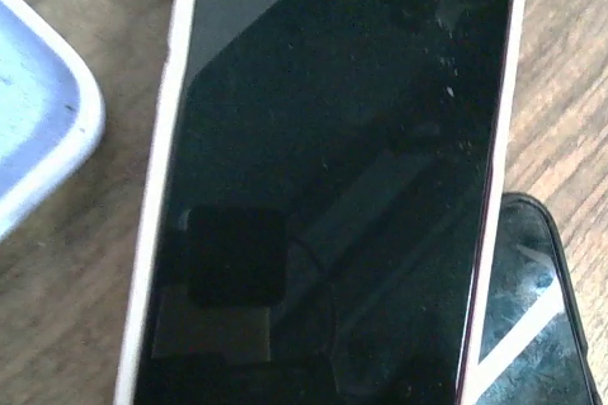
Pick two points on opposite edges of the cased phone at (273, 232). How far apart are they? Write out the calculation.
Physical size ≈ 7.5 cm
Edge pixels: (141, 216), (491, 260)
Apparent size = √((491 - 141)² + (260 - 216)²) = 353 px
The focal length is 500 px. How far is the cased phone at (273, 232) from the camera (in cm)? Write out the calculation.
Depth = focal length × physical size / apparent size = 500 × 7.5 / 353 = 10.6 cm
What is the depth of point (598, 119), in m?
0.158
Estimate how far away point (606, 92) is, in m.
0.158
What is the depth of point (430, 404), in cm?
11.0
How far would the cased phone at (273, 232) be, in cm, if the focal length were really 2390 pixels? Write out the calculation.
Depth = focal length × physical size / apparent size = 2390 × 7.5 / 353 = 50.8 cm
